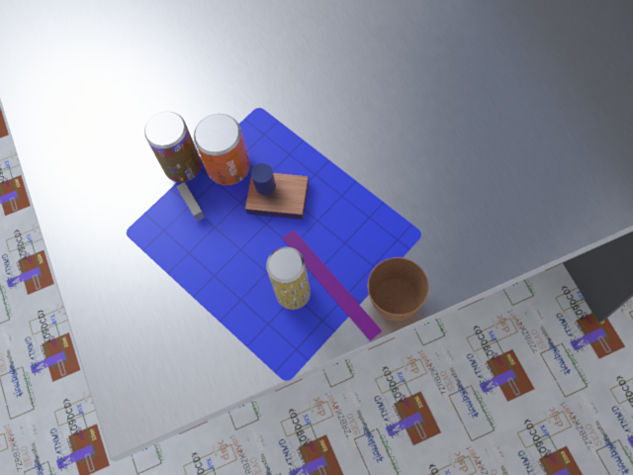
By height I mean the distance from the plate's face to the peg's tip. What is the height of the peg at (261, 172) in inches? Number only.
1.8
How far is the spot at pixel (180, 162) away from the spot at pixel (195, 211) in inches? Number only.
3.1
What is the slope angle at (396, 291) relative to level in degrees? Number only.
0
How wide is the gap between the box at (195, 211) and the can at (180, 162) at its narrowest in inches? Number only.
0.4
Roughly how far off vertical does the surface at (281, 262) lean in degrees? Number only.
90
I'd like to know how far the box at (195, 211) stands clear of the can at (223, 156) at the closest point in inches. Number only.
1.6
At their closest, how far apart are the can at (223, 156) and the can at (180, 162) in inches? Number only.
0.3
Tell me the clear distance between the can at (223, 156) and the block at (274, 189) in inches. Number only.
0.4
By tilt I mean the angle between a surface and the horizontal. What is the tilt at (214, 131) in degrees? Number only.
0
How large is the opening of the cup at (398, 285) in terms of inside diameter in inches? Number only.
3.3
